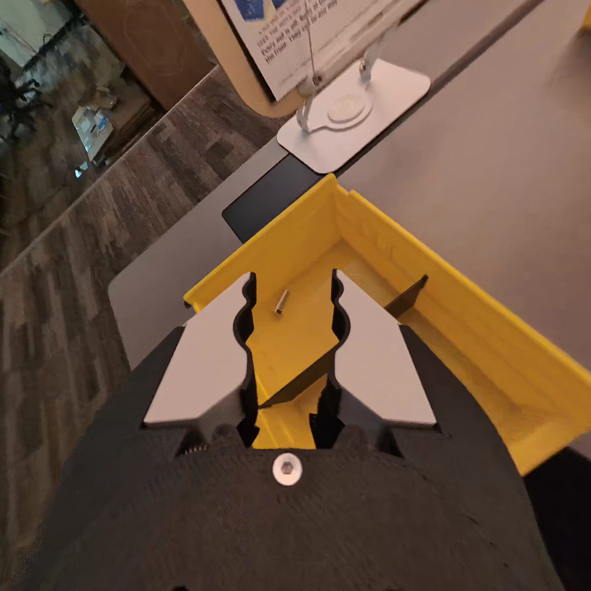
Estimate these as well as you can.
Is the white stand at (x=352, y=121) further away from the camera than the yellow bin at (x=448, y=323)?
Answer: yes
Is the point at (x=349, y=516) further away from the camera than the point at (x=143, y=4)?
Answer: no
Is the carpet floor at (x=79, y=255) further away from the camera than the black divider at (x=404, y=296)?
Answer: yes
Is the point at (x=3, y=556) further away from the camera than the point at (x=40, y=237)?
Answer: no
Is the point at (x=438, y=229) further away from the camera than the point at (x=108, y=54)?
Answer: no
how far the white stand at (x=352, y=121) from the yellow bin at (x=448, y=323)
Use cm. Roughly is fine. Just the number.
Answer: 36
